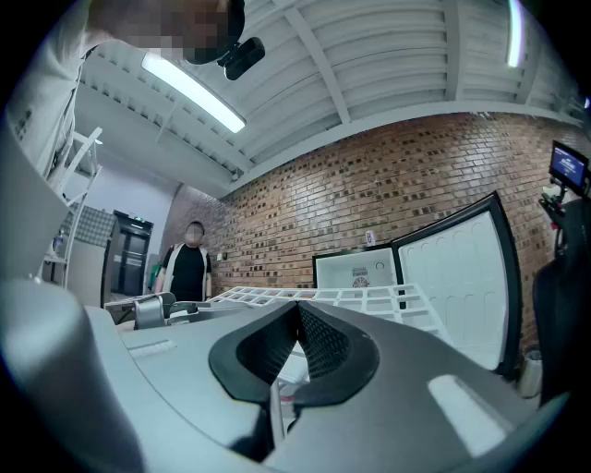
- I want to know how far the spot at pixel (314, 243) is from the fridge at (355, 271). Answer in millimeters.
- 436 mm
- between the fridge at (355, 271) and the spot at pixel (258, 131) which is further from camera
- the spot at pixel (258, 131)
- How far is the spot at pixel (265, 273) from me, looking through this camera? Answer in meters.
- 1.303 m
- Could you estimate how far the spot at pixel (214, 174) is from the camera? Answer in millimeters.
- 1993 mm
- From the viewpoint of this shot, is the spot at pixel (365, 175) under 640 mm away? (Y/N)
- N
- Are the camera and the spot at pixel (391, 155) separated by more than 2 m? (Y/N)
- N
